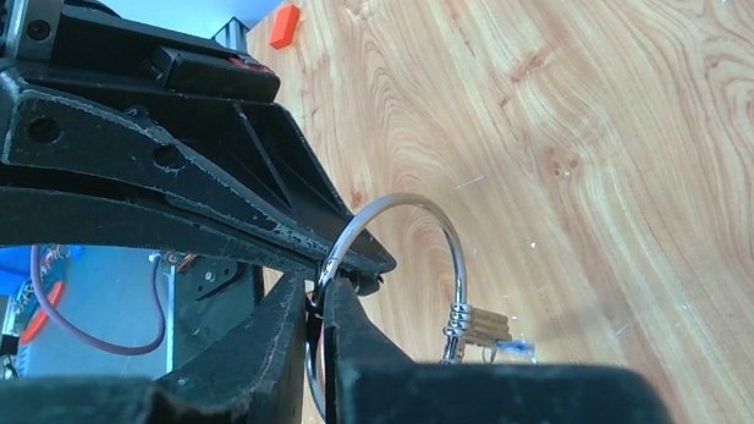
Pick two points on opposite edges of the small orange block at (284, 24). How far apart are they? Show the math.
Actual span ≈ 5.4 cm
Endpoints: (278, 47), (290, 5)
Span in the image = √((290 − 278)² + (47 − 5)²) = 44 px
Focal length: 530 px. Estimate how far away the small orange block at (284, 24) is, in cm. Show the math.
Depth = focal length × actual span ÷ span in the image = 530 × 5.4 ÷ 44 = 65.0 cm
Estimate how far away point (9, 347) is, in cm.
77.6
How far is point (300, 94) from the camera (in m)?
0.56
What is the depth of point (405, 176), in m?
0.42
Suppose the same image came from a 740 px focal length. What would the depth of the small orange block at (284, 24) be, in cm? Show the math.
Depth = focal length × actual span ÷ span in the image = 740 × 5.4 ÷ 44 = 90.8 cm
